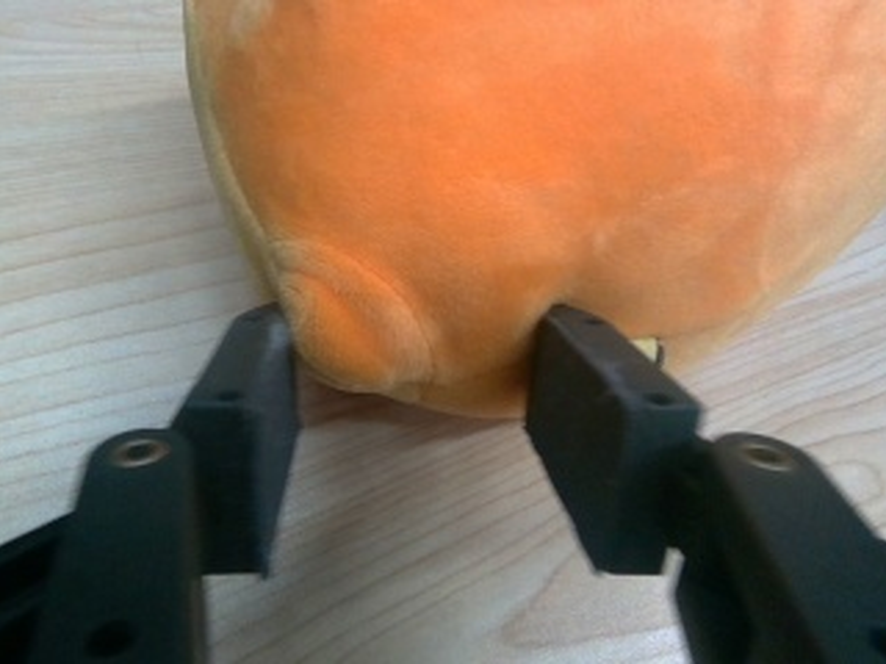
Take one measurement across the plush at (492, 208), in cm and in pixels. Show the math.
Physical size ≈ 11.4 cm
Opposite edges: (236, 208), (879, 208)
Apparent size = 879 - 236 = 643 px
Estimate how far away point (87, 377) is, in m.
0.14
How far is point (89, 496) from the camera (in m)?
0.06
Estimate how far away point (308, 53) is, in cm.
8.6
